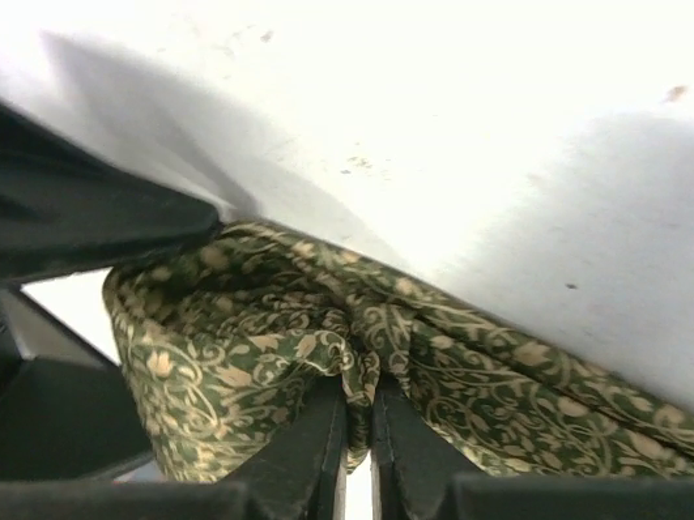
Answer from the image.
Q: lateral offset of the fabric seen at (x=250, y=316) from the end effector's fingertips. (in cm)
left by 2.5
